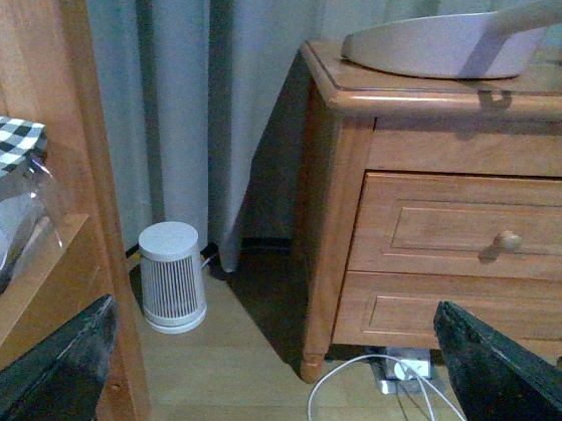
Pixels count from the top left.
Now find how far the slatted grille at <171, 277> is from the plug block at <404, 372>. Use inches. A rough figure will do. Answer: 18 in
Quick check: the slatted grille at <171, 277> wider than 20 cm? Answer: no
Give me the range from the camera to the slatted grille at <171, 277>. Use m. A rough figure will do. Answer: 0.77 m
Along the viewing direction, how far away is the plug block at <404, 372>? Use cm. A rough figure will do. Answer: 73 cm
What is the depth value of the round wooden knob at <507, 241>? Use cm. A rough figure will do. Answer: 50 cm
